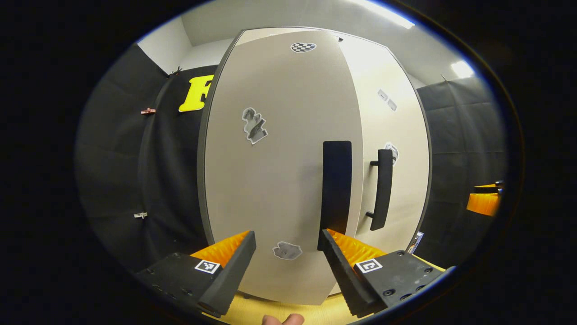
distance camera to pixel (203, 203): 8.7 inches.
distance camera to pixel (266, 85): 7.3 inches.
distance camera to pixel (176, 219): 24.5 inches.
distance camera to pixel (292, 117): 6.7 inches.
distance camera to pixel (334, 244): 4.1 inches.
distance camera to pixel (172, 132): 24.6 inches.
